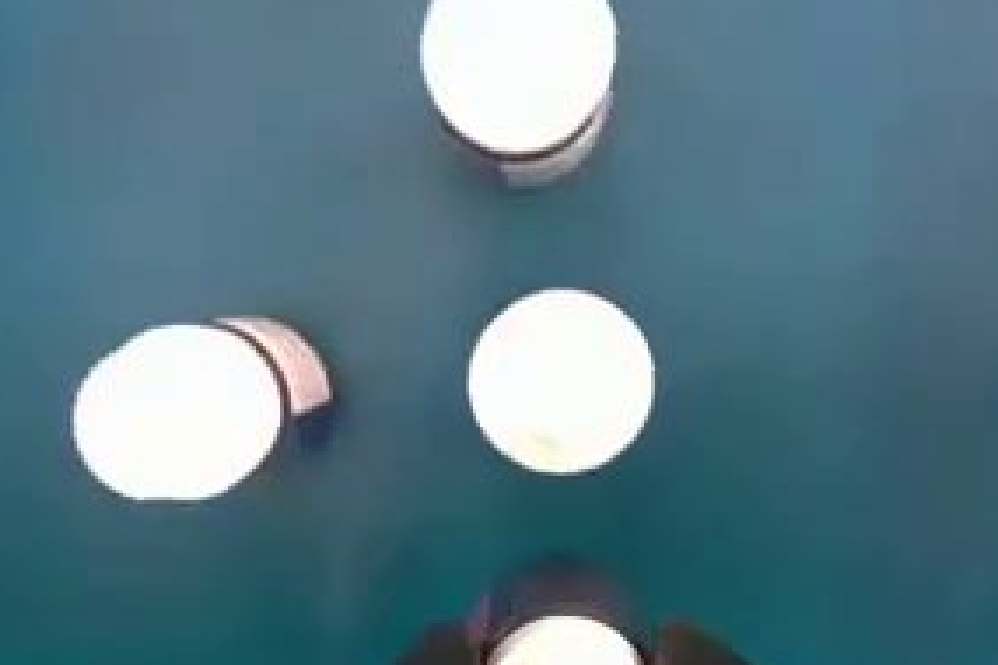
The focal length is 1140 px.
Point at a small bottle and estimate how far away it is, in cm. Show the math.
Location: (211, 390)
Edges: (192, 326), (212, 493)
Apparent span = √((212 − 192)² + (493 − 326)²) = 168 px
True span ≈ 1.7 cm
Distance from the camera = focal length × true span ÷ apparent span = 1140 × 1.7 ÷ 168 = 11.5 cm
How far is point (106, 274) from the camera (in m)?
0.145
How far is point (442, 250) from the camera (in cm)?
14.3
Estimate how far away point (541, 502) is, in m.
0.146
